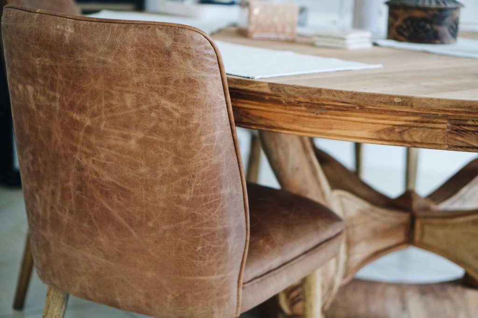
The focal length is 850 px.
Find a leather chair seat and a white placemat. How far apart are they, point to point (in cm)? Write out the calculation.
Leather chair seat: pixel (284, 241), depth ≈ 178.6 cm
White placemat: pixel (279, 62), depth ≈ 194.3 cm
Gap across the image ≈ 39.3 cm
Depth gap = 194.3 - 178.6 = 15.7 cm
Distance = √(gap across the image² + depth gap²) = √(39.3² + 15.7²) = 42.3 cm
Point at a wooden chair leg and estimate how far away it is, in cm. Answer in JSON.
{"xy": [24, 276], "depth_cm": 244.6}
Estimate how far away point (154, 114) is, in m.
1.506
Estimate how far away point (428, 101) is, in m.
1.565
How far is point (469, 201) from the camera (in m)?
2.638
